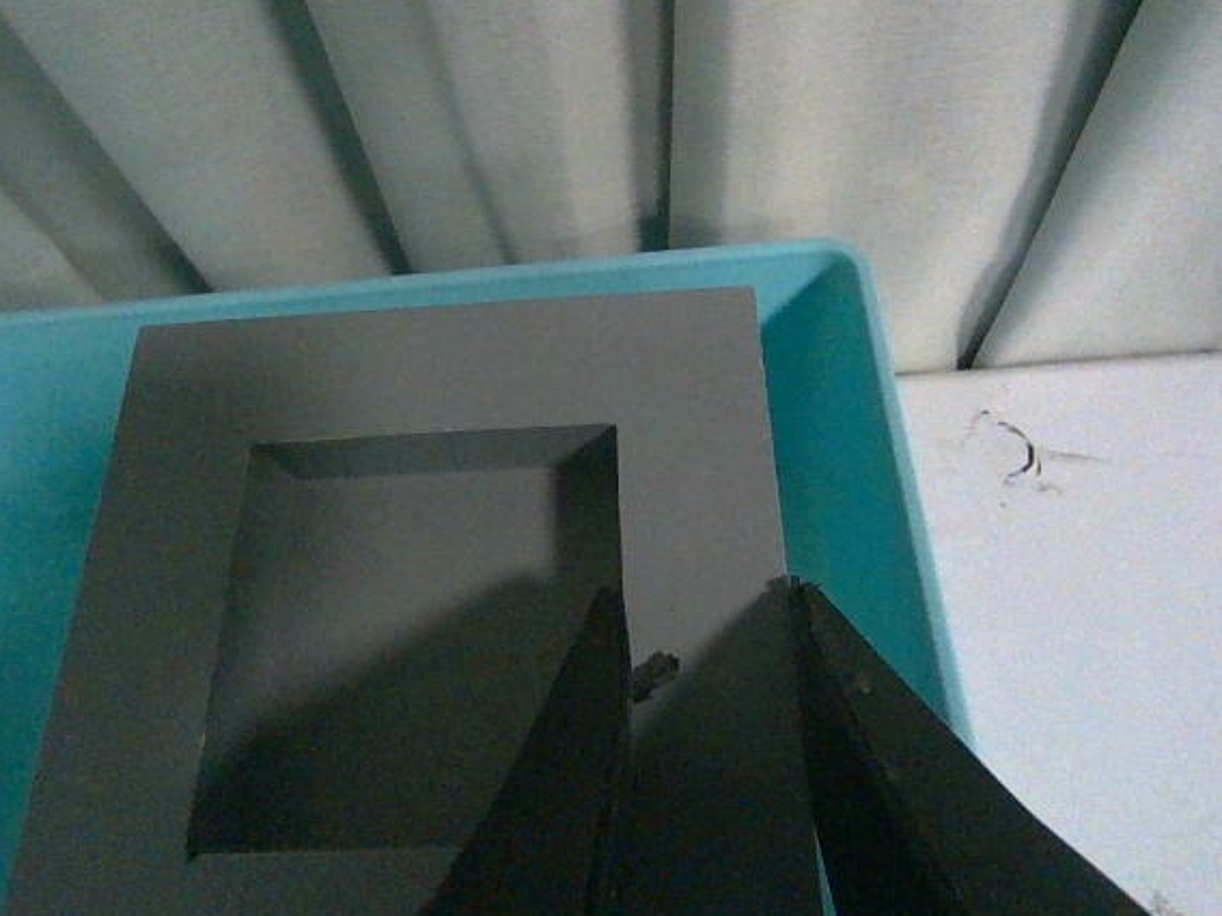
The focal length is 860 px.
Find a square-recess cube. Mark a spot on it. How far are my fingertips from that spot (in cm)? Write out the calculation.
Where the fingertips would meet: pixel (669, 608), depth ≈ 10.0 cm
Square-recess cube: pixel (369, 514), depth ≈ 11.2 cm
Ahead = object depth − fingertip depth = 11.2 − 10.0 = 1.2 cm
Right of the fingertips ≈ -3.8 cm
Down from the fingertips ≈ -1.0 cm
Distance = √(ahead² + right² + down²) = √(1.2² + (-3.8)² + (-1.0)²) = 4.1 cm
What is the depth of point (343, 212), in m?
0.263
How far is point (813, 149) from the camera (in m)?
0.231
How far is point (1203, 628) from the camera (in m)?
0.261
